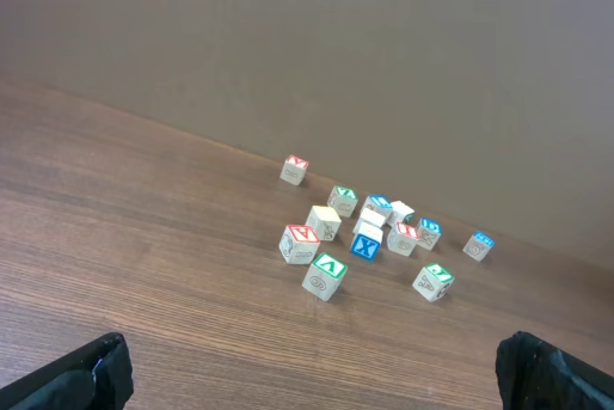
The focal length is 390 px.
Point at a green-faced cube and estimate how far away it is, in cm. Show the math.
Pixel: (435, 279)
Edge pixels: (419, 271), (446, 292)
Size in pixels = √((446 − 419)² + (292 − 271)²) = 34 px
Actual size ≈ 3.7 cm
Depth = focal length × actual size ÷ size in pixels = 390 × 3.7 ÷ 34 = 42.4 cm
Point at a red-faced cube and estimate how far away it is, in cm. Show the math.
Pixel: (404, 234)
Edge pixels: (395, 252), (409, 225)
Size in pixels = √((409 − 395)² + (252 − 225)²) = 30 px
Actual size ≈ 3.9 cm
Depth = focal length × actual size ÷ size in pixels = 390 × 3.9 ÷ 30 = 50.7 cm
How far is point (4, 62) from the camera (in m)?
0.540
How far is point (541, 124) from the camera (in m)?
0.596
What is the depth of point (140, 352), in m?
0.266
